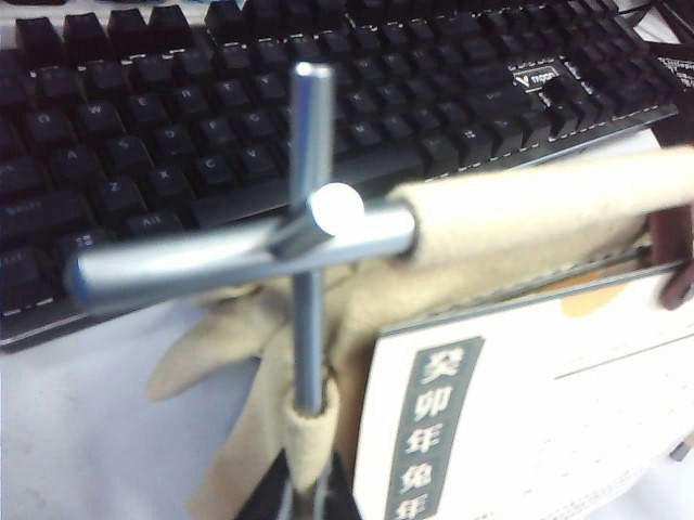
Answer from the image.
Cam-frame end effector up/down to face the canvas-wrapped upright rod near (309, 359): up
